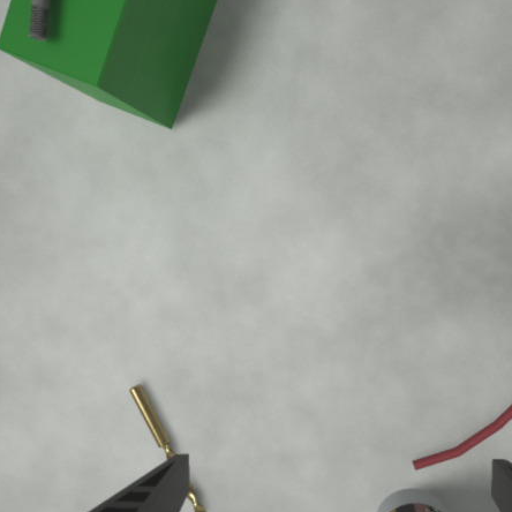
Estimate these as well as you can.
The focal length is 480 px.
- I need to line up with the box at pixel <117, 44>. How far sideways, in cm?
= 8.6 left
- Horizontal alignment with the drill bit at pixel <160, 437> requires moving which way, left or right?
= left
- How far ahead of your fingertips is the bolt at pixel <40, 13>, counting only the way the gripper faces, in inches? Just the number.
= 2.2
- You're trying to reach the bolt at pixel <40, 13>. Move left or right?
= left
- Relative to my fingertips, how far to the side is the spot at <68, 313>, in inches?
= 6.1 left
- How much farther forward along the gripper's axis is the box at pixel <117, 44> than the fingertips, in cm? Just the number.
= 6.5
